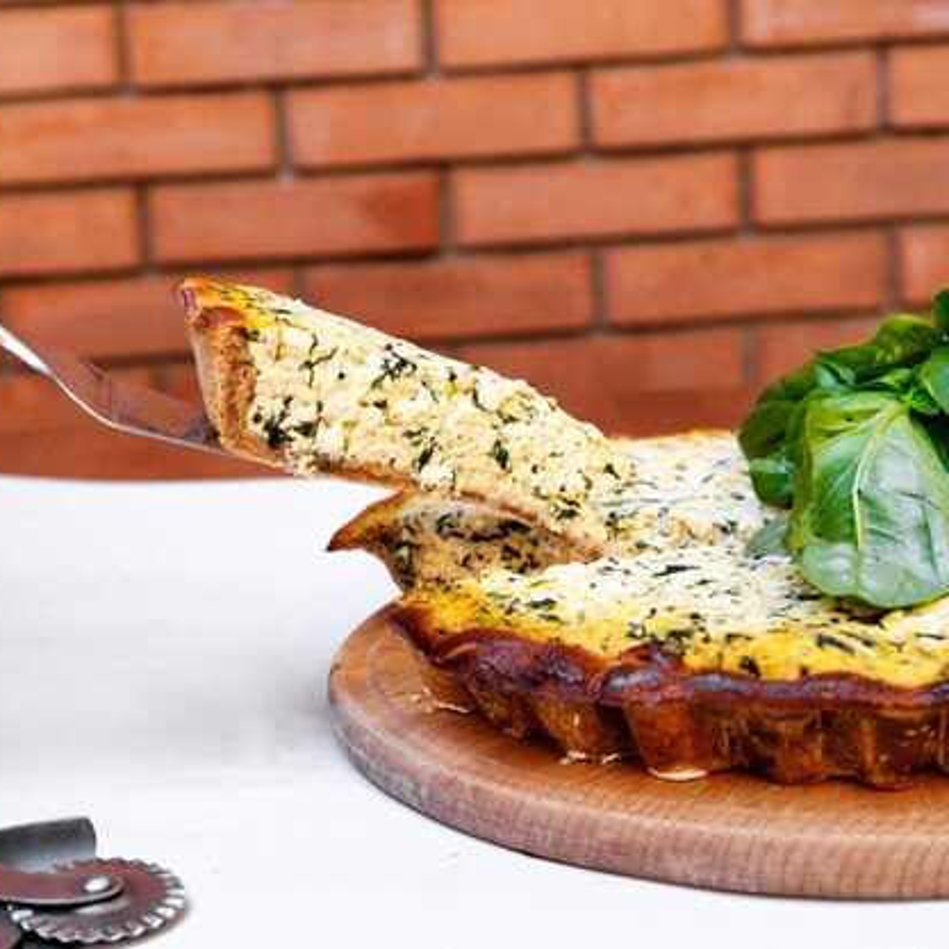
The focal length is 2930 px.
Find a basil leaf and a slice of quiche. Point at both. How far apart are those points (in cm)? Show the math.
Basil leaf: pixel (879, 506), depth: about 70.4 cm
Slice of quiche: pixel (392, 413), depth: about 76.3 cm
Gap across the image: about 12.1 cm
Depth gap = 76.3 - 70.4 = 5.9 cm
Total distance = sqrt(gap across the image^2 + depth gap^2) = sqrt(12.1^2 + 5.9^2) = 13.5 cm
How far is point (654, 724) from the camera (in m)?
0.690
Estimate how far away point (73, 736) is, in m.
0.778
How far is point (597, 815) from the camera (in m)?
0.682
